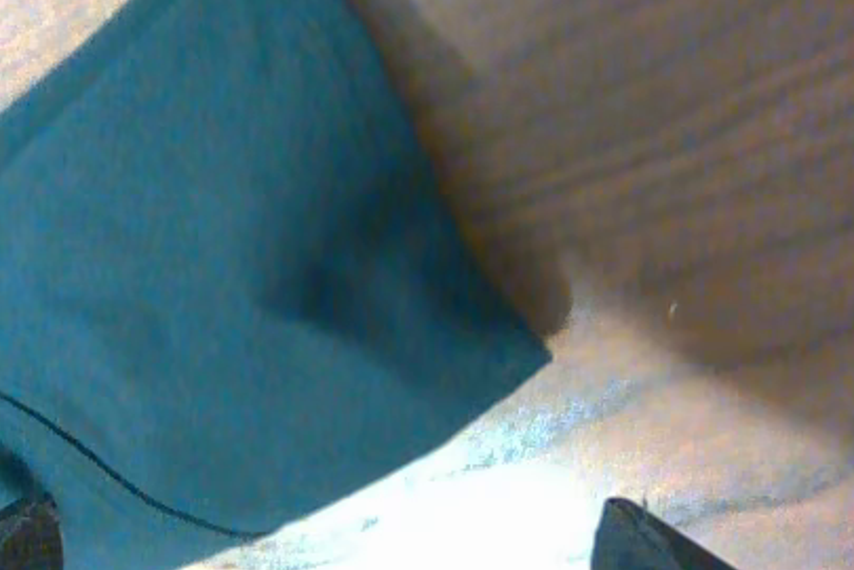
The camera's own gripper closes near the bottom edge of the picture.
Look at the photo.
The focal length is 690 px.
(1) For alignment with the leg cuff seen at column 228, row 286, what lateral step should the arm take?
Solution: Left by 24 mm
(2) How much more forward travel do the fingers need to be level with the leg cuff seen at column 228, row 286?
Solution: ~79 mm
